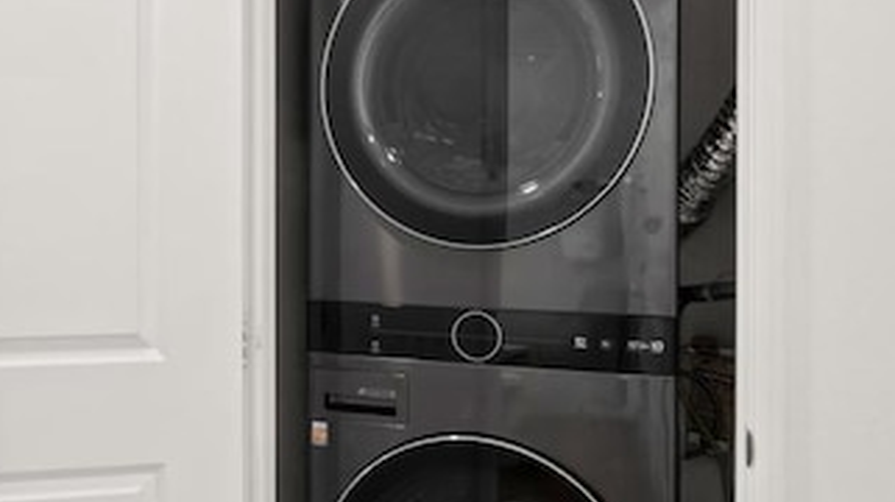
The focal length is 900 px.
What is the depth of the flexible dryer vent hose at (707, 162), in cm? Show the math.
Endpoints: (733, 88), (683, 235)
Physical span ≈ 35.3 cm
Apparent span = sqrt((733 - 683)^2 + (235 - 88)^2) = 155 px
Depth = focal length * physical span / apparent span = 900 * 35.3 / 155 = 205.0 cm
